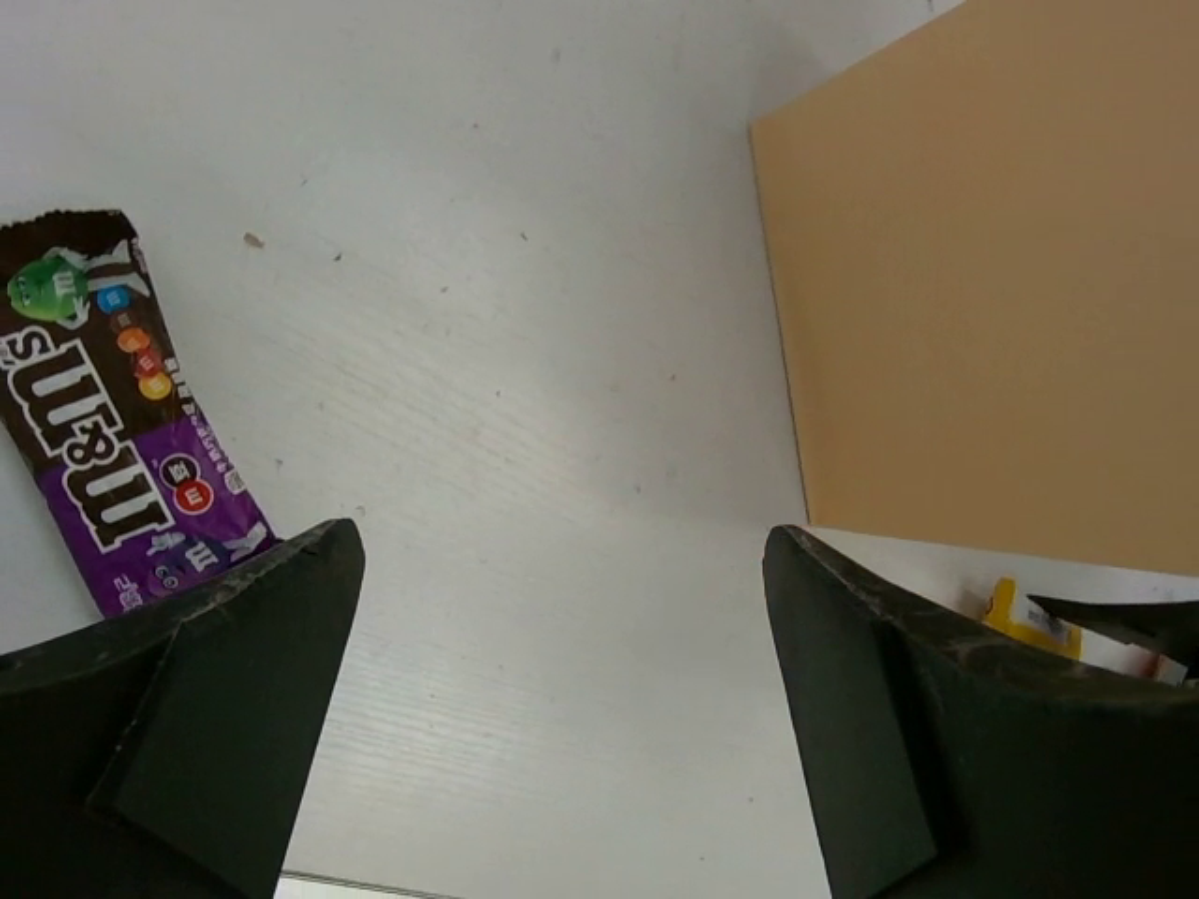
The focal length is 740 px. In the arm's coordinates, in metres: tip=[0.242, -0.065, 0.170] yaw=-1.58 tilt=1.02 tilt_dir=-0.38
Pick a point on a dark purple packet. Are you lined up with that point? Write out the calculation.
Dark purple packet: pixel (122, 441)
Spot straight below the gripper: (369, 510)
Error right in the image ≈ -0.081 m
Error up in the image ≈ 0.023 m
Image right, in the arm's axes = (cos(yaw), sin(yaw)) = (cos(-1.58), sin(-1.58)) = (-0.009, -1.000)
Image up, in the arm's axes = (-sin(yaw), cos(yaw)) = (1.000, -0.009)
Move = error right × image right + error up × image up = -0.081 × (-0.009, -1.000) + 0.023 × (1.000, -0.009) = (0.024, 0.081) m
Target = tip + move = (0.242, -0.065) + (0.024, 0.081) = (0.266, 0.016) m
Length of the move = √(0.024² + 0.081²) = 0.084 m
Lined up (within 0.02 m)? 0.084 ≥ 0.02, so no
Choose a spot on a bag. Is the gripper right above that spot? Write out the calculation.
Bag: pixel (993, 281)
Spot straight below the gripper: (369, 510)
Error right in the image ≈ 0.194 m
Error up in the image ≈ 0.085 m
Image right, in the arm's axes = (cos(yaw), sin(yaw)) = (cos(-1.58), sin(-1.58)) = (-0.009, -1.000)
Image up, in the arm's axes = (-sin(yaw), cos(yaw)) = (1.000, -0.009)
Move = error right × image right + error up × image up = 0.194 × (-0.009, -1.000) + 0.085 × (1.000, -0.009) = (0.083, -0.195) m
Target = tip + move = (0.242, -0.065) + (0.083, -0.195) = (0.325, -0.260) m
Length of the move = √(0.083² + (-0.195)²) = 0.212 m
Lined up (within 0.02 m)? 0.212 ≥ 0.02, so no
